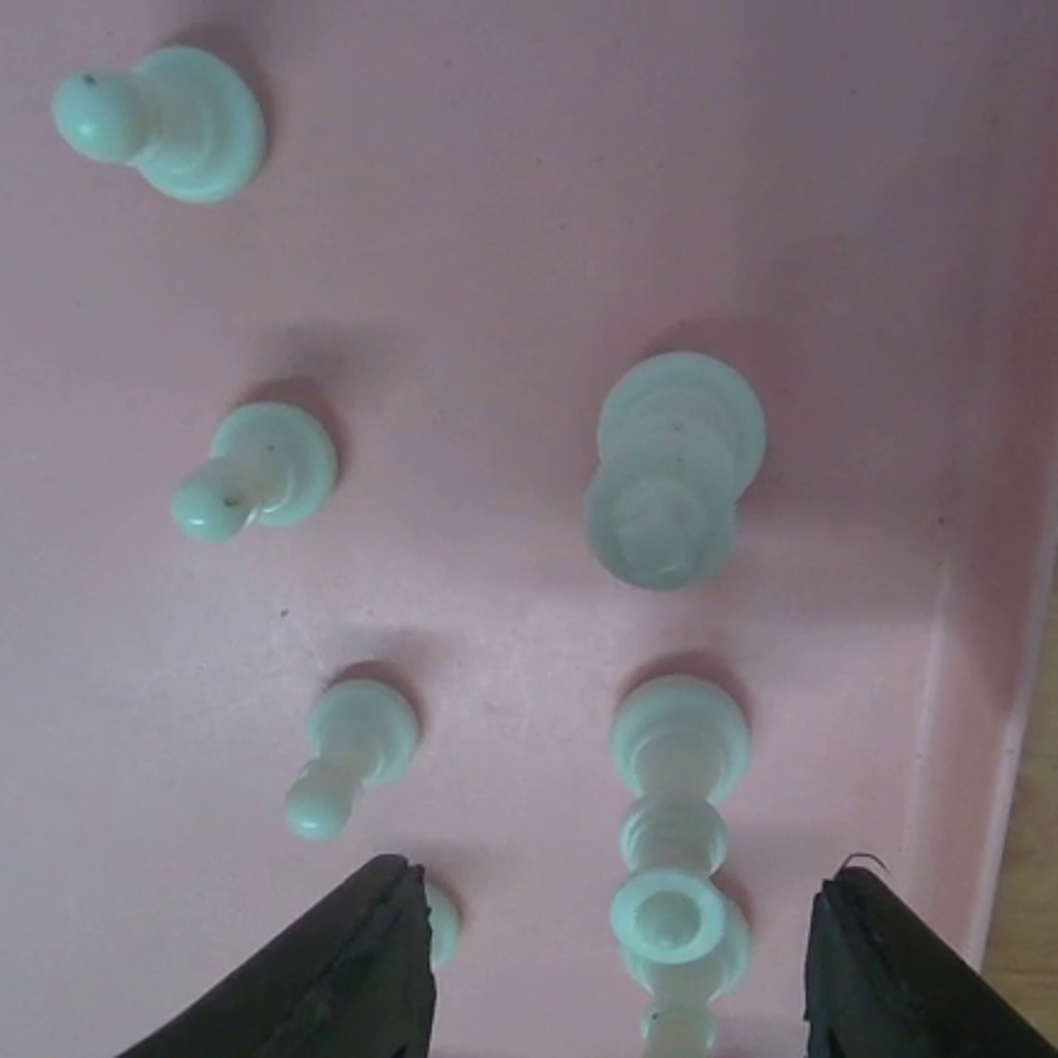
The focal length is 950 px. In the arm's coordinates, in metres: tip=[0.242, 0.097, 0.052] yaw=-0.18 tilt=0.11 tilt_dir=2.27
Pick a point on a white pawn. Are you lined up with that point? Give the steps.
White pawn: at (175, 120)
Spot straight below the gripper: (651, 736)
Gap right in the image ≈ -0.049 m
Gap up in the image ≈ 0.075 m
Image right, in the arm's axes = (cos(yaw), sin(yaw)) = (cos(-0.18), sin(-0.18)) = (0.984, -0.179)
Image up, in the arm's axes = (-sin(yaw), cos(yaw)) = (0.179, 0.984)
Move = gap right · image right + gap up · image up = -0.049 · (0.984, -0.179) + 0.075 · (0.179, 0.984) = (-0.035, 0.083) m
Target = tip + move = (0.242, 0.097) + (-0.035, 0.083) = (0.207, 0.180) m
Distance to move = √((-0.035)² + 0.083²) = 0.090 m
Lined up (within 0.02 m)? 0.090 ≥ 0.02, so no
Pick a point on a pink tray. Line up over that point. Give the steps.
Pink tray: at (515, 195)
Spot straight below the gripper: (651, 736)
Gap right in the image ≈ -0.016 m
Gap up in the image ≈ 0.067 m
Image right, in the arm's axes = (cos(yaw), sin(yaw)) = (cos(-0.18), sin(-0.18)) = (0.984, -0.179)
Image up, in the arm's axes = (-sin(yaw), cos(yaw)) = (0.179, 0.984)
Move = gap right · image right + gap up · image up = -0.016 · (0.984, -0.179) + 0.067 · (0.179, 0.984) = (-0.004, 0.069) m
Target = tip + move = (0.242, 0.097) + (-0.004, 0.069) = (0.238, 0.166) m
Distance to move = √((-0.004)² + 0.069²) = 0.069 m
Lined up to begin with (within 0.02 m)? 0.069 ≥ 0.02, so no
